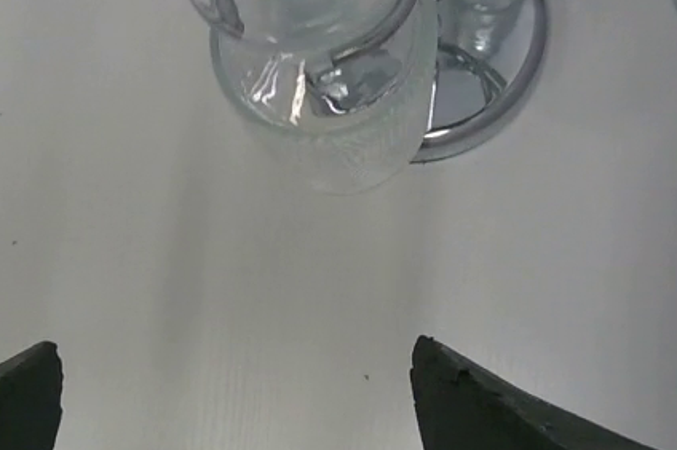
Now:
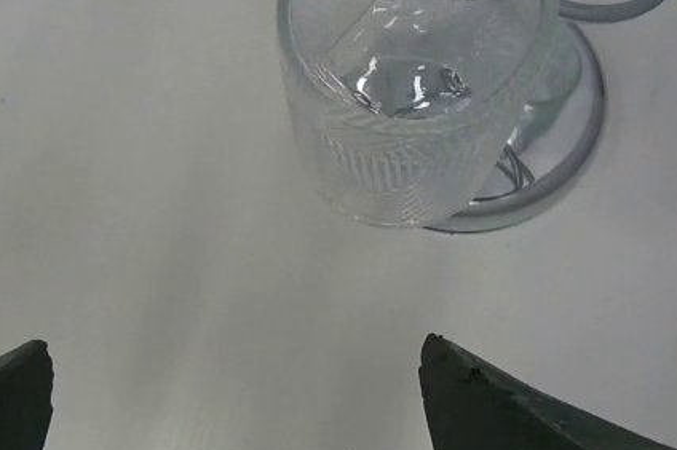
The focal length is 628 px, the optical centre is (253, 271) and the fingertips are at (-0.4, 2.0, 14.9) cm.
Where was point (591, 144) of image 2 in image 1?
[538, 57]
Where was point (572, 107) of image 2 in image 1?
[522, 19]
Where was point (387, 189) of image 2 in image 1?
[341, 170]
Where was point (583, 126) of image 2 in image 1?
[529, 42]
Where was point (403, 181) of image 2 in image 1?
[352, 163]
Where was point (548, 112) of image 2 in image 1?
[507, 19]
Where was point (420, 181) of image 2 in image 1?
[365, 157]
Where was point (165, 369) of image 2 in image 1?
[184, 328]
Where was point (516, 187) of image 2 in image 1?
[485, 102]
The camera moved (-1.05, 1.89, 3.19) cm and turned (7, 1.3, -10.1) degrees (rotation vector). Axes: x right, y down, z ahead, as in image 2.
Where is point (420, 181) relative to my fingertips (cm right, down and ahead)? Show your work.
In image 1: (365, 157)
Lens distortion: small
With the camera's turn undone = (365, 157) rotated by (-7, -1.3, 10.1) degrees = (360, 255)
Shift in y = 255 − 181 = 74 px
Pixels from centre = 255 − 271 = -16 px
Depth = (focal length × move down − pixels from centre × move ahead) ÷ shift = (628 × 1.89 − (-16) × 3.19) ÷ 74 = (1186.92 − (-51.04)) ÷ 74 = 1237.96 ÷ 74 = 16.7 cm
Right of the camera = (x − centre x) × depth ÷ focal length = (420 − 253) × 16.7 ÷ 628 = 4.4 cm
Down from the camera = (y − centre y) × depth ÷ focal length = (181 − 271) × 16.7 ÷ 628 = -2.4 cm
From the fingertips = (right, down, depth) − fingertips = (4.4, -2.4, 16.7) − (-0.4, 2.0, 14.9) = (4.8, -4.4, 1.8) cm
Between the fingers? no
